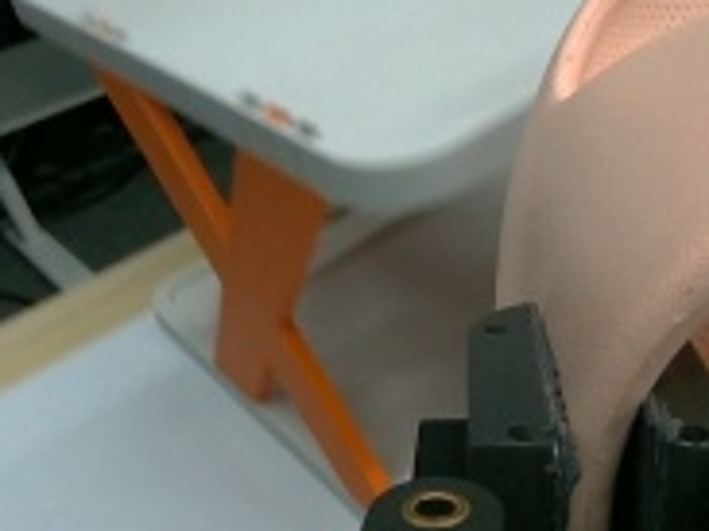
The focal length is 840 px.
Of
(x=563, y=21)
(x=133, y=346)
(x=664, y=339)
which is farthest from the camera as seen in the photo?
(x=133, y=346)

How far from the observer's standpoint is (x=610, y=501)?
83mm

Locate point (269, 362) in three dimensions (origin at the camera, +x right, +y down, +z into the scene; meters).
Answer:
(-0.030, 0.036, 0.315)

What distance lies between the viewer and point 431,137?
194 millimetres

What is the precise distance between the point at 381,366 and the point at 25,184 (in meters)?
1.958

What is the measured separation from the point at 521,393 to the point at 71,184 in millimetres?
2150

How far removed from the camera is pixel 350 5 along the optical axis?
0.278m

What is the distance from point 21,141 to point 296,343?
2.039 metres

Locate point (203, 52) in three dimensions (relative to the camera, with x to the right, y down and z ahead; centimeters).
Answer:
(-4.3, -6.2, 26.1)

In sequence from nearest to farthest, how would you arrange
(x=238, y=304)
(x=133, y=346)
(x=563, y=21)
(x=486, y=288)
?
(x=563, y=21) → (x=238, y=304) → (x=486, y=288) → (x=133, y=346)

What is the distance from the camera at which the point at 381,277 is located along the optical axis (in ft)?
1.416

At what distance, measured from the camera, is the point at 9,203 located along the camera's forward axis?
6.006 feet

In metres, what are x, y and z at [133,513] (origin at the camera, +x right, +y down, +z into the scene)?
(-0.087, 0.100, 0.350)

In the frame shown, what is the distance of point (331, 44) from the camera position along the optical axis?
0.251 meters

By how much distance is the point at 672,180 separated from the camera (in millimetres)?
85

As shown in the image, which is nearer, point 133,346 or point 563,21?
point 563,21

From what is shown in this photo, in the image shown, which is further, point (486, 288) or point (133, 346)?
point (133, 346)

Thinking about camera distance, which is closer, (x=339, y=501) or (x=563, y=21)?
(x=563, y=21)

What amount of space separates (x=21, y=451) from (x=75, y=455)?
0.091ft

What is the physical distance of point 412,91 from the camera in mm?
217

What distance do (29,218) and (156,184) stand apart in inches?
11.57

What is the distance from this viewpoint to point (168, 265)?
53.7 centimetres

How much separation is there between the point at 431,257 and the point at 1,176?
1.555 meters
